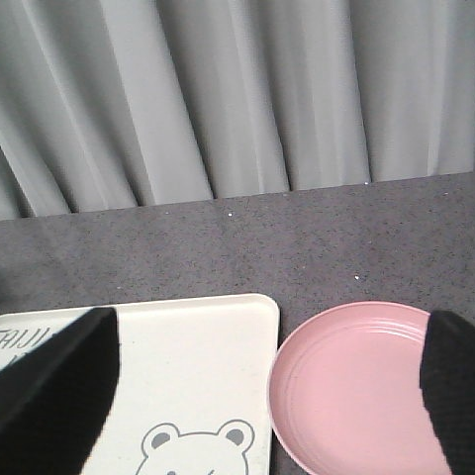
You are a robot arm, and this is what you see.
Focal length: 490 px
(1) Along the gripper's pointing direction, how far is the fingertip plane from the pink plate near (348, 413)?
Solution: 24.6cm.
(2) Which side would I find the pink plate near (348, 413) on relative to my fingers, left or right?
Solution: Right.
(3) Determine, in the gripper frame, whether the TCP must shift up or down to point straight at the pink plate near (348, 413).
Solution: Down.
